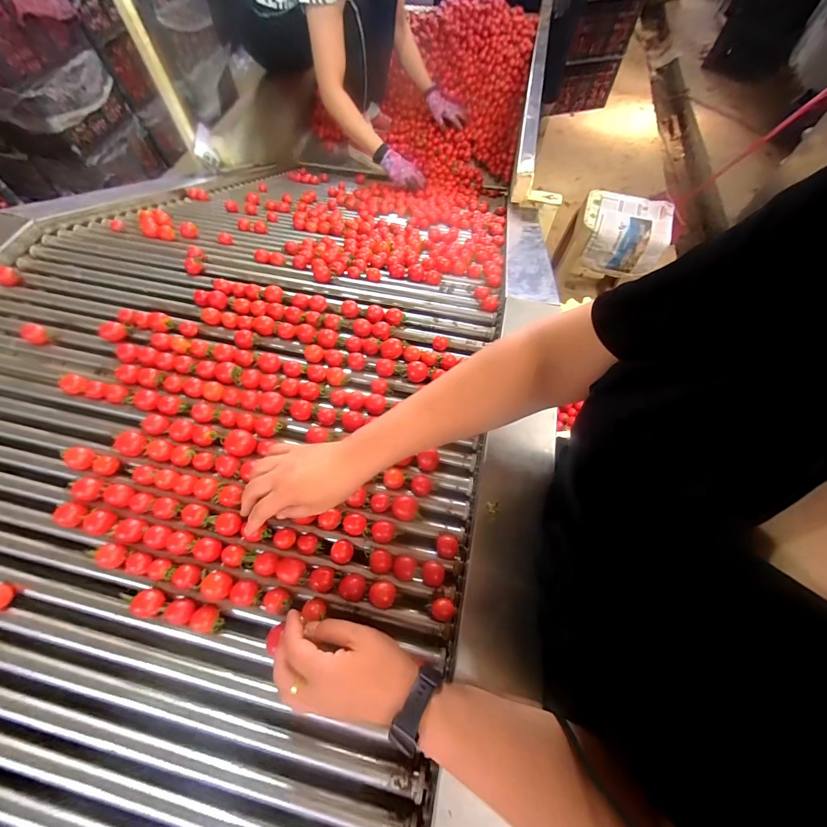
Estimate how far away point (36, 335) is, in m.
0.53
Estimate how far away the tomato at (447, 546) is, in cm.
41.6
